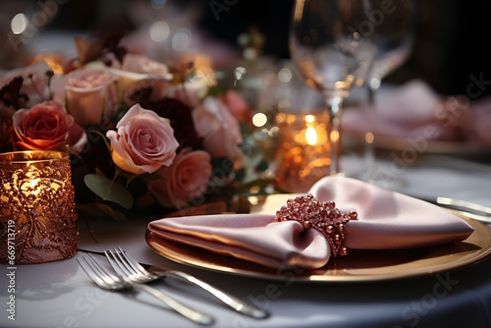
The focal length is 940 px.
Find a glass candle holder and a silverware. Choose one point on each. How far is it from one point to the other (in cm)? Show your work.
Glass candle holder: pixel (301, 150), depth ≈ 96.9 cm
Silverware: pixel (159, 273), depth ≈ 65.8 cm
Difference across the image ≈ 14.8 cm
Depth difference = 96.9 - 65.8 = 31.1 cm
Total distance = √(difference across the image² + depth difference²) = √(14.8² + 31.1²) = 34.4 cm
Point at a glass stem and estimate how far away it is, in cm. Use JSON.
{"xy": [335, 132], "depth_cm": 94.9}
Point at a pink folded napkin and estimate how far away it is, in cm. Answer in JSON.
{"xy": [310, 245], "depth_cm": 67.0}
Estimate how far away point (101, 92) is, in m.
0.804
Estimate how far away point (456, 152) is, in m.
1.075
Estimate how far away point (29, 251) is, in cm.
69.8
